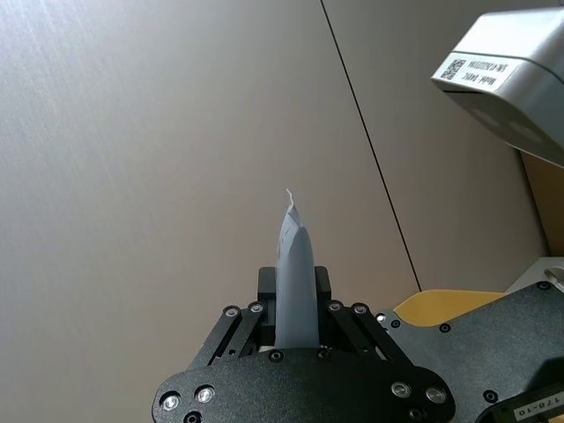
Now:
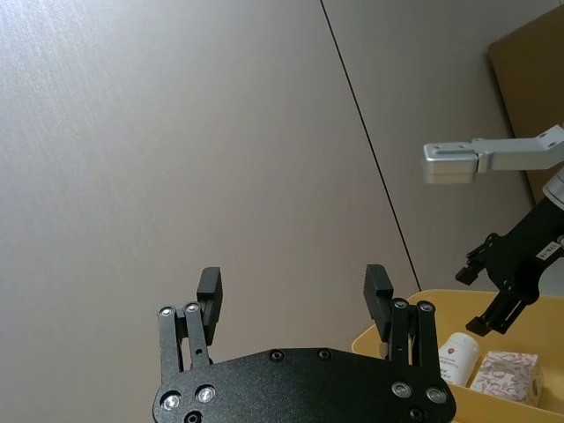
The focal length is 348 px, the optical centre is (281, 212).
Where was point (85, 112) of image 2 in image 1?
[85, 111]
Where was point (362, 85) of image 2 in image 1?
[362, 84]
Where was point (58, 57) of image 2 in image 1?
[58, 57]
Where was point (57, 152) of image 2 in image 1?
[57, 151]
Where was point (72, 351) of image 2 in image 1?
[72, 349]
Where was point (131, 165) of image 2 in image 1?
[131, 164]
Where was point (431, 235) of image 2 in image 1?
[431, 235]
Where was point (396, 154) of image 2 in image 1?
[396, 154]
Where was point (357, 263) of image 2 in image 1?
[357, 262]
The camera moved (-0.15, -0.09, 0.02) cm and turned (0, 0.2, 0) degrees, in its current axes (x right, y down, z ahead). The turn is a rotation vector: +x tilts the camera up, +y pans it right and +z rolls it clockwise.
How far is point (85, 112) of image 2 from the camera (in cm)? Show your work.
In image 1: (85, 111)
Lens distortion: small
Without the rotation = (85, 111) rotated by (0, -0.2, 0) degrees = (83, 111)
Disparity in x = 83 - 85 = -2 px, too small to triangulate
Depth ~ 36.0 cm
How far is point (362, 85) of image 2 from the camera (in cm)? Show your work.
In image 1: (362, 84)
Lens distortion: small
Without the rotation = (362, 84) rotated by (0, -0.2, 0) degrees = (361, 84)
Disparity in x = 361 - 362 = -1 px, too small to triangulate
Depth ~ 57.5 cm
